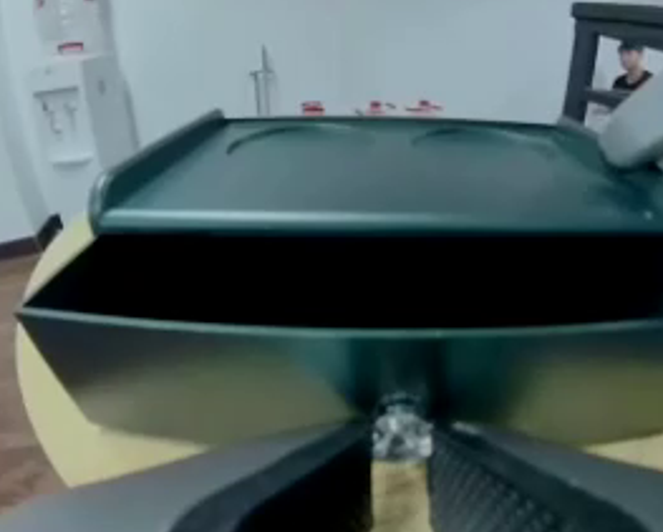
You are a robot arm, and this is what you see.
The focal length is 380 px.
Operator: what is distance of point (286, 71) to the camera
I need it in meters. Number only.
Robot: 1.74
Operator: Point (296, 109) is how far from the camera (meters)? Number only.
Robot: 1.84
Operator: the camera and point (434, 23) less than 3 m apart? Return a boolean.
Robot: true
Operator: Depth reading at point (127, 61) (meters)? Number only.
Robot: 1.52
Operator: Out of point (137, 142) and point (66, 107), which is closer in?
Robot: point (66, 107)
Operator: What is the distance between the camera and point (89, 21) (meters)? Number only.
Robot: 1.24
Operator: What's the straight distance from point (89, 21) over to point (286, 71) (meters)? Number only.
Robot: 0.90
